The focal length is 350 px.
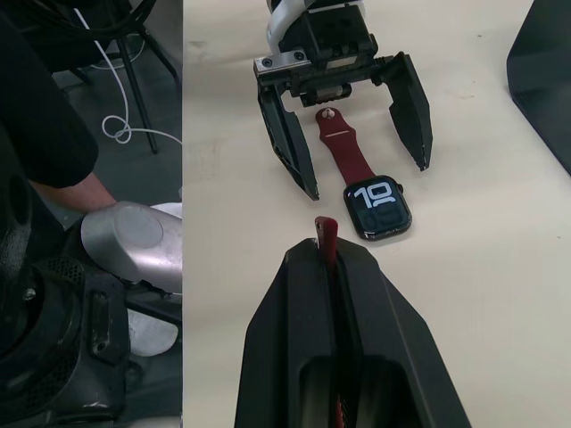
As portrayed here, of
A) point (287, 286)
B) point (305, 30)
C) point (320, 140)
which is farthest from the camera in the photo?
point (320, 140)

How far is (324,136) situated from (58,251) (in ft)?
0.945

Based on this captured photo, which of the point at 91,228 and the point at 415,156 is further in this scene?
the point at 91,228

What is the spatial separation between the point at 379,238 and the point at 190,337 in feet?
0.424

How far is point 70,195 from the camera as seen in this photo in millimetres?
852

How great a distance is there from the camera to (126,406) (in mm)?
286

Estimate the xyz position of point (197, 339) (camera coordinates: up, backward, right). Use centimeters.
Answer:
(-7.6, -20.6, -5.2)

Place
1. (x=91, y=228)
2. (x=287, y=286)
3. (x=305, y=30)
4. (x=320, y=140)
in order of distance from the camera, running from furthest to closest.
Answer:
(x=91, y=228)
(x=320, y=140)
(x=305, y=30)
(x=287, y=286)

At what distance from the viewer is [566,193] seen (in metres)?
0.227

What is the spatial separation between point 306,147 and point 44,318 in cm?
20.9

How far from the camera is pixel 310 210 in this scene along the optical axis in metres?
0.237

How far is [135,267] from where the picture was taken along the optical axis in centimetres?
36.6

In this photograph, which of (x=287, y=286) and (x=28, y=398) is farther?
(x=28, y=398)

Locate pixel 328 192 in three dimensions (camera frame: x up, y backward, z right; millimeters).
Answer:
(14, -243, 30)

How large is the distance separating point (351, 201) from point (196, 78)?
21.8 cm

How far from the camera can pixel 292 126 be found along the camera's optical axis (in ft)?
0.701

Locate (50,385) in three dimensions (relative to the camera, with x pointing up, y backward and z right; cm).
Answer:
(-12.1, -23.9, -16.3)

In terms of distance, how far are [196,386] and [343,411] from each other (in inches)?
5.90

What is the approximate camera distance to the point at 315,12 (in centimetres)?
20.0

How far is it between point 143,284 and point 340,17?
0.328 meters

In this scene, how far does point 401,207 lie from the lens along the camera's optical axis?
0.214 m

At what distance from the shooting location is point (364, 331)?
61mm
